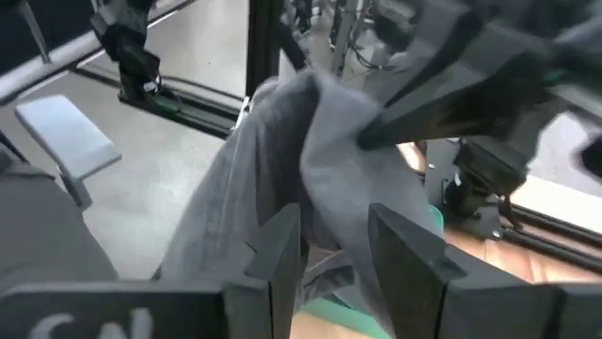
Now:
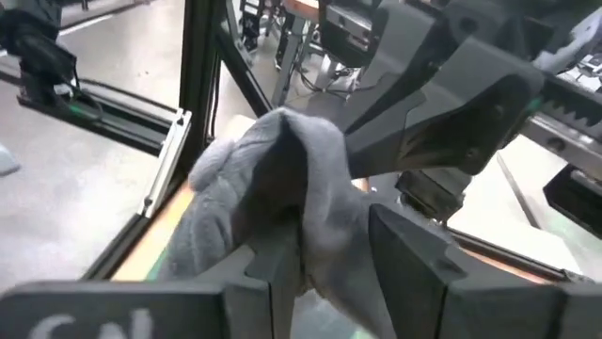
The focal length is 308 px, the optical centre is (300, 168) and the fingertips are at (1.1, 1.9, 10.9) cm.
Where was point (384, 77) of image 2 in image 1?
[417, 61]
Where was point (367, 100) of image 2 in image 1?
[403, 79]
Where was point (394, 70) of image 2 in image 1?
[427, 54]
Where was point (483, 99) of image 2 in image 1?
[501, 74]
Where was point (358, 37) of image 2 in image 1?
[403, 24]
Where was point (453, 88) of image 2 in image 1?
[476, 66]
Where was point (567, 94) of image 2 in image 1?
[587, 66]
